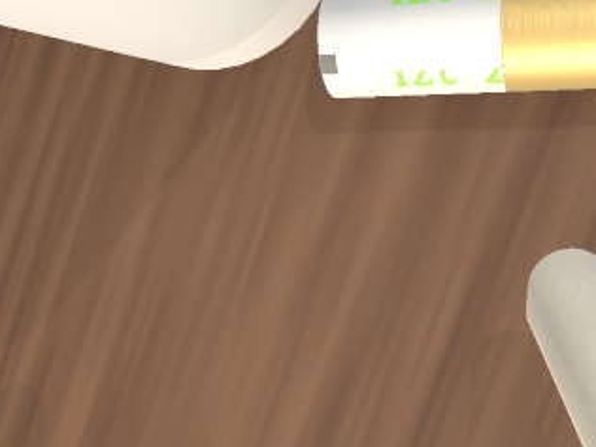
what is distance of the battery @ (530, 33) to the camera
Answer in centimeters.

It's 14.3 cm away.

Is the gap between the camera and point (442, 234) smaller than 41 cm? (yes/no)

yes

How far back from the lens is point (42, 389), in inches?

It's 8.0 in away.

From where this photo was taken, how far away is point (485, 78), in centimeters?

Depth: 15.0 cm.

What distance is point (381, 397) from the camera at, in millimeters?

I'd say 178 mm.

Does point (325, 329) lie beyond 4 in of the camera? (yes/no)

yes

